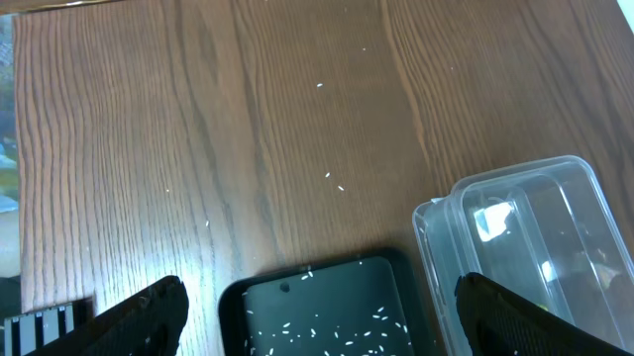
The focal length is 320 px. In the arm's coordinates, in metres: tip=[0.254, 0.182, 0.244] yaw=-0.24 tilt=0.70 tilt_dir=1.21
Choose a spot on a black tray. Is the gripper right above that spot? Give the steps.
Black tray: at (295, 311)
Where the gripper would land: (293, 267)
Error right in the picture ≈ 0.002 m
Error up in the picture ≈ -0.044 m
Picture right, in the arm's axes = (cos(yaw), sin(yaw)) = (cos(-0.24), sin(-0.24)) = (0.971, -0.238)
Picture up, in the arm's axes = (-sin(yaw), cos(yaw)) = (0.238, 0.971)
Move = error right * picture right + error up * picture up = 0.002 * (0.971, -0.238) + (-0.044) * (0.238, 0.971) = (-0.009, -0.043) m
New position = tip + move = (0.254, 0.182) + (-0.009, -0.043) = (0.245, 0.139) m
Distance to move = sqrt((-0.009)^2 + (-0.043)^2) = 0.044 m
Lined up (within 0.02 m)? 0.044 >= 0.02, so no
